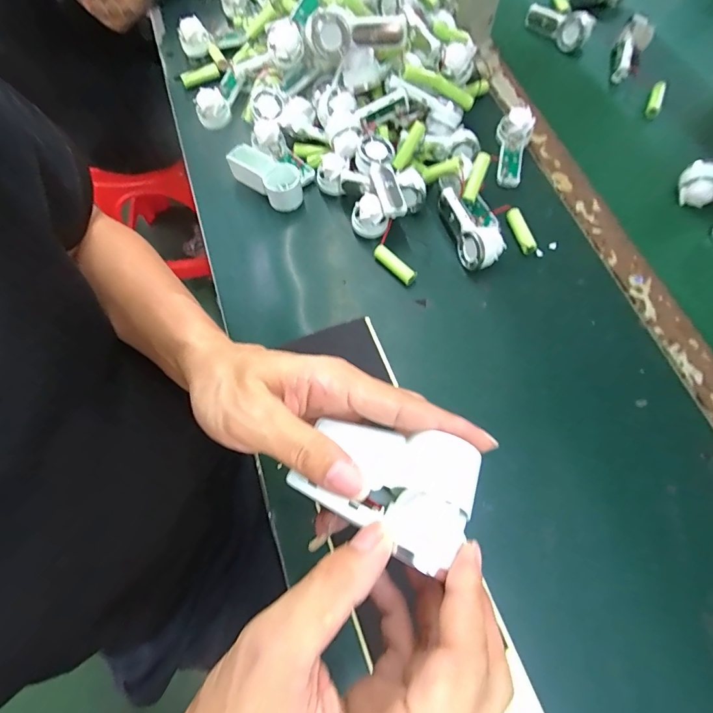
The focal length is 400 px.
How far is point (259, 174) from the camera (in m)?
0.45
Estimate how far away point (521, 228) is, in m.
0.43
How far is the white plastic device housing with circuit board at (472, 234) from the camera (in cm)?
42.5
